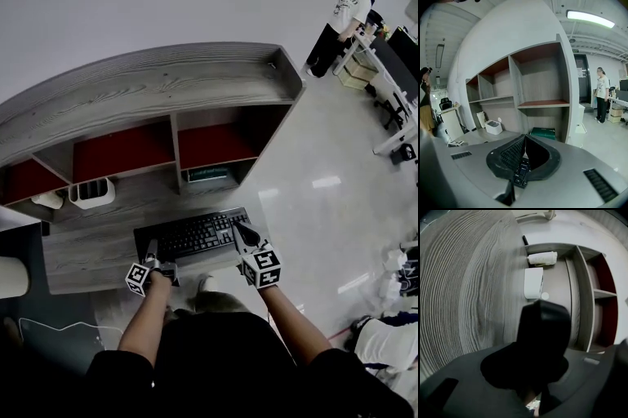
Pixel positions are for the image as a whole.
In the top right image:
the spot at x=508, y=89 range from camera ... 46.6cm
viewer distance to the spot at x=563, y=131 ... 30.5cm
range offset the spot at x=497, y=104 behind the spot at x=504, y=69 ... 11.4cm
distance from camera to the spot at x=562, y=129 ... 33.1cm
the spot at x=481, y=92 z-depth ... 42.0cm
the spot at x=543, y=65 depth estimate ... 32.7cm
